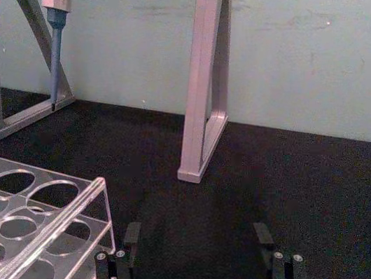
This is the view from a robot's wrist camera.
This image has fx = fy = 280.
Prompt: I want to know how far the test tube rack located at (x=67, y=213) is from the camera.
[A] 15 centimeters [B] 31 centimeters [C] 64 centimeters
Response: [A]

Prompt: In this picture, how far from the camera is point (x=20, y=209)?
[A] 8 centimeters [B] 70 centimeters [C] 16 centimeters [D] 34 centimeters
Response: [C]

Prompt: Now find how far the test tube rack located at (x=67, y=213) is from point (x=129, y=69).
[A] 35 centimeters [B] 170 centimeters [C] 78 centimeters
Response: [A]

